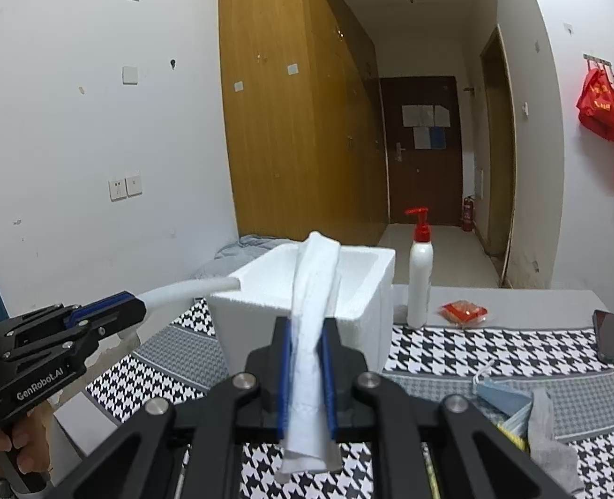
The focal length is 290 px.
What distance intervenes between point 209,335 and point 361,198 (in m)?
2.104

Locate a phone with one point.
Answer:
(611, 343)

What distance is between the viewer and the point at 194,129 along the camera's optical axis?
1.390 meters

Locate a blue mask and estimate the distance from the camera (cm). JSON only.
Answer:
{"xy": [504, 396], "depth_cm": 24.4}

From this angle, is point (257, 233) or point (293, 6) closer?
point (293, 6)

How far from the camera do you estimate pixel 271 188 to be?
1.636 metres

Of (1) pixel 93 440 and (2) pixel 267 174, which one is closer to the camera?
(1) pixel 93 440

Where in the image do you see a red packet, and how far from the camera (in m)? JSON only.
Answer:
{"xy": [464, 310], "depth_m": 0.441}

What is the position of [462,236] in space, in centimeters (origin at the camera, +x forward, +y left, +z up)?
(316.3, -191.4, 16.3)

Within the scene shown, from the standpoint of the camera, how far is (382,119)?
11.425 ft

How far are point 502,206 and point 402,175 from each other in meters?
1.612

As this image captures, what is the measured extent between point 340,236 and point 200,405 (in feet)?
6.086

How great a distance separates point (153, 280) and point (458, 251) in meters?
2.777

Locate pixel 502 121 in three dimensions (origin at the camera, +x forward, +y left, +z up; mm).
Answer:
(2021, -1818, 1197)

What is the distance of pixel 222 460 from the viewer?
45 millimetres

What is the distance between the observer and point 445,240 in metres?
3.089

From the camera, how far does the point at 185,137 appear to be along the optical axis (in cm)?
133.6

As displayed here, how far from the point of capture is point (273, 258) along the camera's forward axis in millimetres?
396

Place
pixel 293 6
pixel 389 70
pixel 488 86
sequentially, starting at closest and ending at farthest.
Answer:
pixel 293 6 < pixel 488 86 < pixel 389 70

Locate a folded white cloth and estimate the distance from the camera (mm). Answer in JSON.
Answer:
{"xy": [311, 331], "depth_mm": 106}

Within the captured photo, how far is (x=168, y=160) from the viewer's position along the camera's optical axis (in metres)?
1.257

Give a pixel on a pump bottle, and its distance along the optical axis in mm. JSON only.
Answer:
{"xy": [419, 279], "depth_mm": 425}
